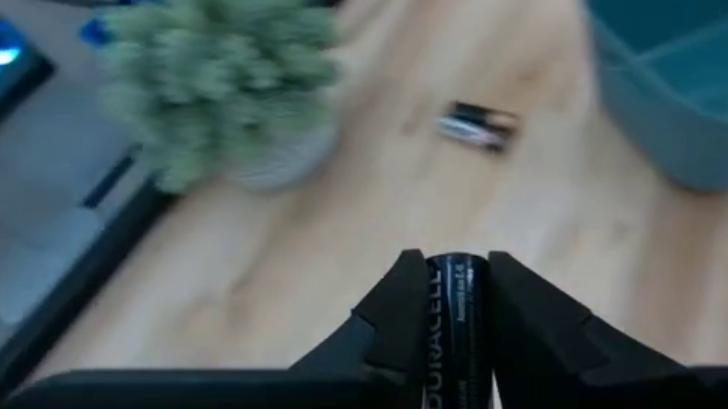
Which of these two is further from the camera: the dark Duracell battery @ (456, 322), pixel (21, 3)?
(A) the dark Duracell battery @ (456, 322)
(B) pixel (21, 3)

(B) pixel (21, 3)

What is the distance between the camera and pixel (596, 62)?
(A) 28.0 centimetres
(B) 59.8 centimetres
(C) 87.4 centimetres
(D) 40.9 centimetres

(A) 28.0 centimetres

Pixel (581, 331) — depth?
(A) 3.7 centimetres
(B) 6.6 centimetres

(B) 6.6 centimetres

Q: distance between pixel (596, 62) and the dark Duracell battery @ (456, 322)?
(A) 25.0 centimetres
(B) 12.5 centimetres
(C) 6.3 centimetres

(A) 25.0 centimetres

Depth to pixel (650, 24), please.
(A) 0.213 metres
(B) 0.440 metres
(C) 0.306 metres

(C) 0.306 metres

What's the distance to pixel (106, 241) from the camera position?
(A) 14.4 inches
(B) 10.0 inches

(A) 14.4 inches

